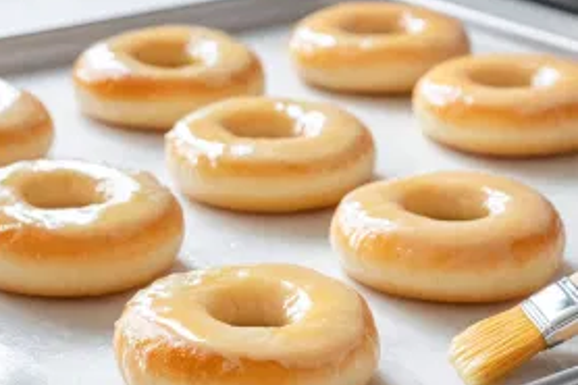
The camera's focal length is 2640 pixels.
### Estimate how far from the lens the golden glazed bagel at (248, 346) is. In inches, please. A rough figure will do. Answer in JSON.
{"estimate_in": 37}

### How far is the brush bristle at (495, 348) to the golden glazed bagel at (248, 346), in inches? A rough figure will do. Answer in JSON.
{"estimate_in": 4}

